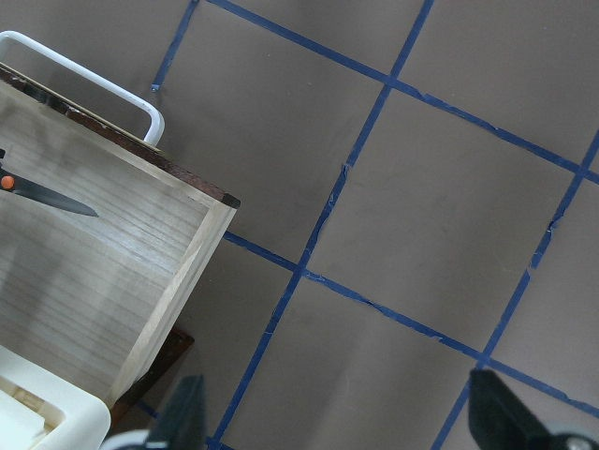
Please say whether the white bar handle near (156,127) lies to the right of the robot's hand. No
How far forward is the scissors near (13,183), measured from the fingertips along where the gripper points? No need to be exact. About 19cm
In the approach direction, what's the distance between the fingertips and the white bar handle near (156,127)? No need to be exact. About 22cm
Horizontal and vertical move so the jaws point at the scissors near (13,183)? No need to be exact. 24cm left, 7cm up
